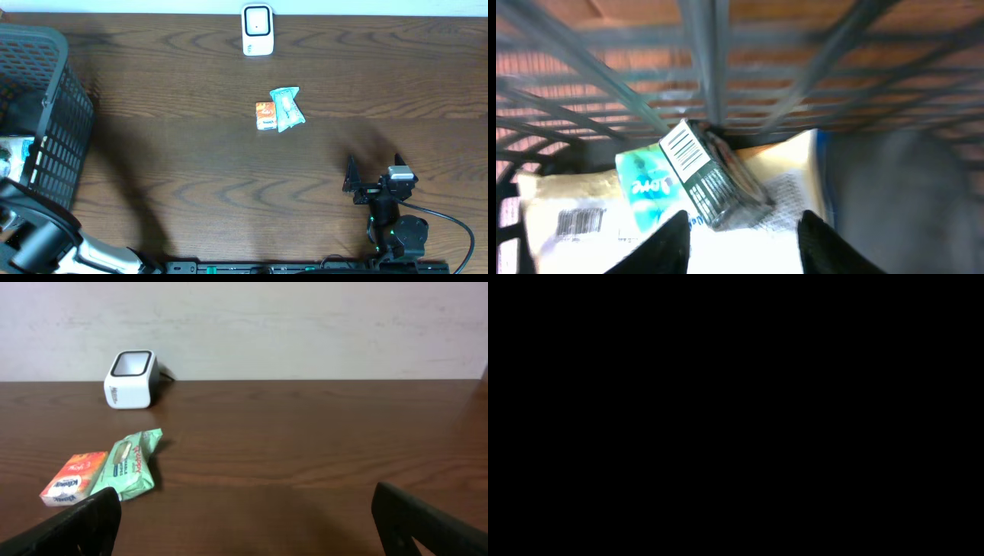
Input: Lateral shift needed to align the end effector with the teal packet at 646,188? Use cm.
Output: left: 5.8
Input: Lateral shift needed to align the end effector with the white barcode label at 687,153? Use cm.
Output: left: 2.8
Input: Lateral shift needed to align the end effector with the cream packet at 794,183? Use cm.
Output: right: 3.6
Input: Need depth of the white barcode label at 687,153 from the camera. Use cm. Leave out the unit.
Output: 13.1
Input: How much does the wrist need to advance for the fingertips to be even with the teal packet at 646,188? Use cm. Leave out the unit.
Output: 5.1
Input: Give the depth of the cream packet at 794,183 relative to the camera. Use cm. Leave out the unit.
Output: 16.3
